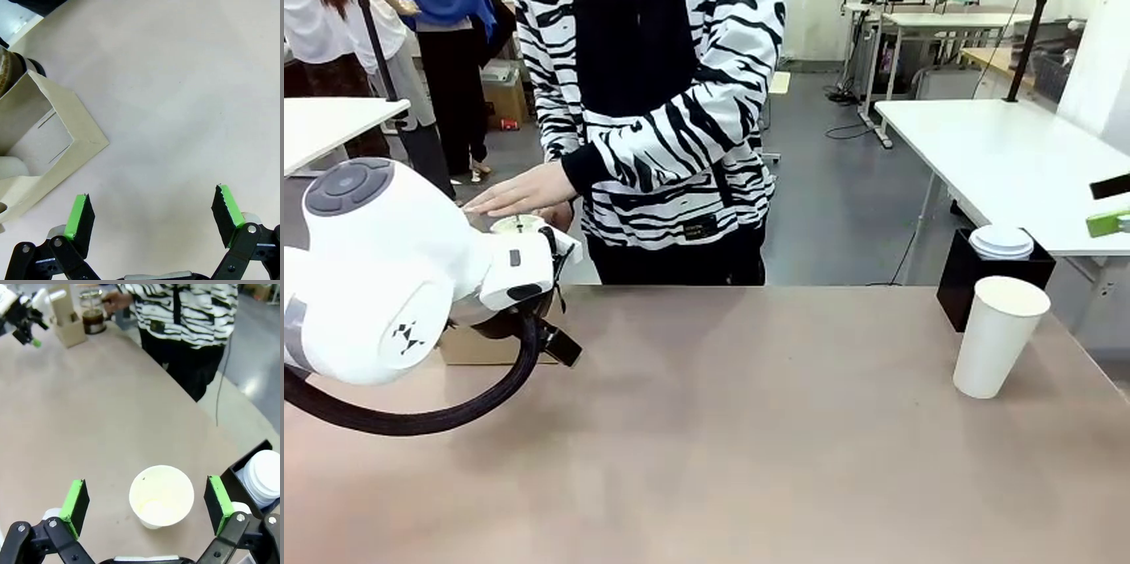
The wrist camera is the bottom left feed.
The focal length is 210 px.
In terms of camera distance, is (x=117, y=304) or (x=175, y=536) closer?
(x=175, y=536)

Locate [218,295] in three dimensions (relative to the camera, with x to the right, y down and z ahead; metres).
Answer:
(0.211, -0.344, 0.468)

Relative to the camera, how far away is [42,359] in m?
0.691

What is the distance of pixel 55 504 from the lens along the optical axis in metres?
0.420

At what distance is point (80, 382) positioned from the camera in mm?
625

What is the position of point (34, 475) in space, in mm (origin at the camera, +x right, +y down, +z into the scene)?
(-252, 123, 455)

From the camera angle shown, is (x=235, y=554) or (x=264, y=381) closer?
(x=235, y=554)

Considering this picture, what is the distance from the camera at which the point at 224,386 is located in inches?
75.40

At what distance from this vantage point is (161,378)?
634 mm

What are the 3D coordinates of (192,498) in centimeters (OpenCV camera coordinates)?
(7.4, 10.3, 27.7)

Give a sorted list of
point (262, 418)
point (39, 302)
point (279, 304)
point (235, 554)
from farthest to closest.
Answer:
point (279, 304)
point (262, 418)
point (39, 302)
point (235, 554)

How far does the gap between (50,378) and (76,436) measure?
249 mm

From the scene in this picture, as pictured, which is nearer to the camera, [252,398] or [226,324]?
[226,324]

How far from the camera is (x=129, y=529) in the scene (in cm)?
39.6

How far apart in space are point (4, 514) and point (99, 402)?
38.6 centimetres

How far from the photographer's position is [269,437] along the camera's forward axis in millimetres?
1601

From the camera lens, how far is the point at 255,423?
5.521 feet

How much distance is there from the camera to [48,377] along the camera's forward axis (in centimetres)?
63.8

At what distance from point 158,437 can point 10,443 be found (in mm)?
397

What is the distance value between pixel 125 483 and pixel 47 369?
471 mm

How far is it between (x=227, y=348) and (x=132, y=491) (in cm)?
243.2

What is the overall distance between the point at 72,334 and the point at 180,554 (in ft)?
2.459

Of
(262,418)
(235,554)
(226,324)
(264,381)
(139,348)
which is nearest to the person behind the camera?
(235,554)
